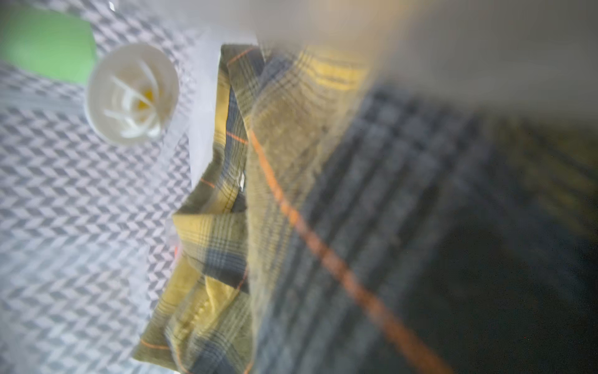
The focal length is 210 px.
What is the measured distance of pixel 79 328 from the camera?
1.653 feet

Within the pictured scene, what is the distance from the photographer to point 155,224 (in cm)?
64.6

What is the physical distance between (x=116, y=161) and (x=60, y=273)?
28.5cm

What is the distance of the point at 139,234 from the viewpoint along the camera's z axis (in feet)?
2.024

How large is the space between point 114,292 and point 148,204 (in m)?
0.231

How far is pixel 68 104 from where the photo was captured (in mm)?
544

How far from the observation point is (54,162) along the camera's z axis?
1.738ft

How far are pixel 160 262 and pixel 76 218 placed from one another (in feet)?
0.744

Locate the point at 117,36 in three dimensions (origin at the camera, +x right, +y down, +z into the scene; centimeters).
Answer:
(-37.2, -28.8, 41.8)

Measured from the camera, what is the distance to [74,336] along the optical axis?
0.496m

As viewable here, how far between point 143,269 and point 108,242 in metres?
0.112

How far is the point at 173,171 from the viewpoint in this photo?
0.686 metres

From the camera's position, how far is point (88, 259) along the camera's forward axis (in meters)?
0.538

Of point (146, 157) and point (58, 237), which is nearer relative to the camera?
point (58, 237)

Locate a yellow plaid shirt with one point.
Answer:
[226, 227]

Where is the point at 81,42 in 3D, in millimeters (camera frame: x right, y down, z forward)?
(-306, -190, 288)

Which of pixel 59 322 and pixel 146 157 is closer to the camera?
pixel 59 322
